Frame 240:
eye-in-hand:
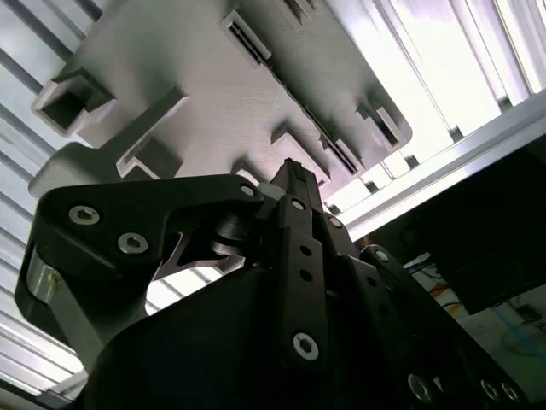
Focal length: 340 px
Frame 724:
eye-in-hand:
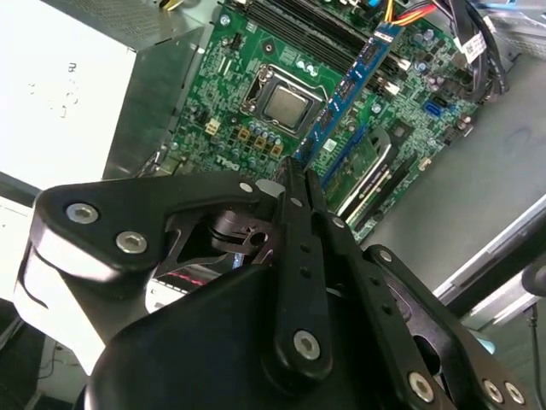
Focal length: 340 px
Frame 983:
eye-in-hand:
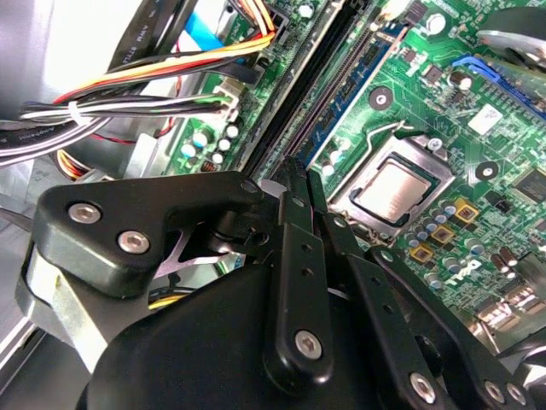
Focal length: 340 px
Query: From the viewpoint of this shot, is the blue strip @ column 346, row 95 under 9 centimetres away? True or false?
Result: False
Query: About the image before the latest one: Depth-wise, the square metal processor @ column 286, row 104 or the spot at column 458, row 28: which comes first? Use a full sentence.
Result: The spot at column 458, row 28 is closer to the camera.
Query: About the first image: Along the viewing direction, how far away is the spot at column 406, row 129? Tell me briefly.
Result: Somewhere near 26.6 centimetres.
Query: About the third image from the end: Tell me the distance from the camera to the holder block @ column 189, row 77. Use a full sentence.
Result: The camera is 24.9 centimetres from the holder block @ column 189, row 77.
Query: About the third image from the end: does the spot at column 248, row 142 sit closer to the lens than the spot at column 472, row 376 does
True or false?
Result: False
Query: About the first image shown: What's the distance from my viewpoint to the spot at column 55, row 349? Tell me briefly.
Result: About 44.5 centimetres.
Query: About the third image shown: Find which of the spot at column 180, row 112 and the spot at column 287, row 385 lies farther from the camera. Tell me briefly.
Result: The spot at column 180, row 112 is deeper.
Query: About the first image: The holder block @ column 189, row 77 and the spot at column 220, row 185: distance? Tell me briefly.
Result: approx 16.8 centimetres
